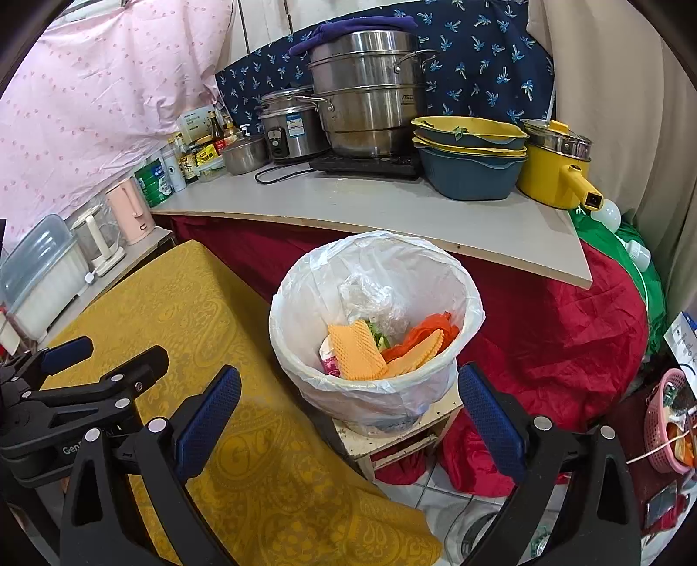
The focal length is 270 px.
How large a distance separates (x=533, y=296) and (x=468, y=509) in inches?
28.49

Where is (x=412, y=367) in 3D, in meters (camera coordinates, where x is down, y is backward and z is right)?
(0.073, -0.252, 0.060)

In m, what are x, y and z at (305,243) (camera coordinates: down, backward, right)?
(-0.122, -0.656, -0.111)

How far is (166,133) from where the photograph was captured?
87.6 centimetres

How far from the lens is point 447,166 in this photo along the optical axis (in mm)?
411

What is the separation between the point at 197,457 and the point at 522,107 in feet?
2.759

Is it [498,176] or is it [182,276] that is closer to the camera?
[498,176]

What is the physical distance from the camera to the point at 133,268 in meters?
0.655

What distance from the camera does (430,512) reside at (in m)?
0.630

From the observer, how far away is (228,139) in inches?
39.01

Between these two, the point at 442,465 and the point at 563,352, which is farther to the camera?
the point at 442,465

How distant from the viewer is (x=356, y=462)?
47.6 centimetres

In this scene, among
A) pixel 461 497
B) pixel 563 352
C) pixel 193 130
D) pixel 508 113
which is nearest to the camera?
pixel 563 352

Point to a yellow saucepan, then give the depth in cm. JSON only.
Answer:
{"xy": [553, 174], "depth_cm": 37.2}

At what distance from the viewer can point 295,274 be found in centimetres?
37.1

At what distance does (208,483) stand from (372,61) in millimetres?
707

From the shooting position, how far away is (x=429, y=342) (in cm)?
28.1

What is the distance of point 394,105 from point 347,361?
51.6 centimetres

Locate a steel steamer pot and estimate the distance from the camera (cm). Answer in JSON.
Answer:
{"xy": [370, 100], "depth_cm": 46.3}
